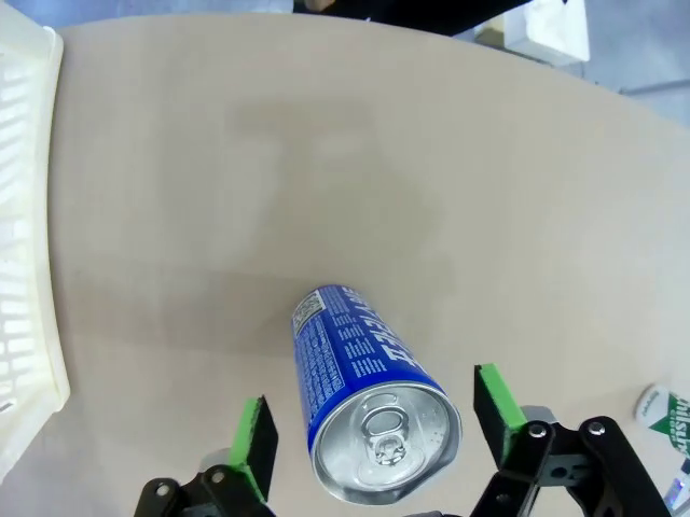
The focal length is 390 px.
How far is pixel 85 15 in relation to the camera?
76.5cm

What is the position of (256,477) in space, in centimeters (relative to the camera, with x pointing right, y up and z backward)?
(-2.9, -6.9, -11.1)

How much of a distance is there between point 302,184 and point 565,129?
202mm

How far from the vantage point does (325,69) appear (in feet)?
0.703

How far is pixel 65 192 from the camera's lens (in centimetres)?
19.6

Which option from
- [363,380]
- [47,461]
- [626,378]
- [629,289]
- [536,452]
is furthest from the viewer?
[626,378]

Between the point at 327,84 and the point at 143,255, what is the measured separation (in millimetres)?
151

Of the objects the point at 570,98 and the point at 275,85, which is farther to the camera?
the point at 570,98

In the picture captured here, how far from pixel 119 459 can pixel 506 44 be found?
4.091ft

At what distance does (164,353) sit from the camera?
0.751 feet

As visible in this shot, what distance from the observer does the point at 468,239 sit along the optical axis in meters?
0.253

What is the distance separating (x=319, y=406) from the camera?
0.119m

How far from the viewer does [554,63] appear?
0.981 m

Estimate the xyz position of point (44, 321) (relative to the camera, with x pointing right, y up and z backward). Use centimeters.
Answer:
(-19.5, -3.7, -19.6)

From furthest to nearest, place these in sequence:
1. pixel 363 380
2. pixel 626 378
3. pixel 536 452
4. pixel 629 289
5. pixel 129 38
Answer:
pixel 626 378 → pixel 629 289 → pixel 129 38 → pixel 363 380 → pixel 536 452

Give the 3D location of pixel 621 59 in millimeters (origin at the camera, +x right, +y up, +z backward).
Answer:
(1105, 825, -1126)

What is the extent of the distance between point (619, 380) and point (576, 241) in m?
0.176

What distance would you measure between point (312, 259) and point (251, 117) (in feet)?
0.302

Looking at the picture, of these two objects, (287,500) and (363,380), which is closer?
(363,380)

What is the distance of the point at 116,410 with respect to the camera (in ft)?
0.753

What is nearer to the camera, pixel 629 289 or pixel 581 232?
pixel 581 232

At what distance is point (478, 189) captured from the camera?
247mm

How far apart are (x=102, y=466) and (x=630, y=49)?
6.403ft
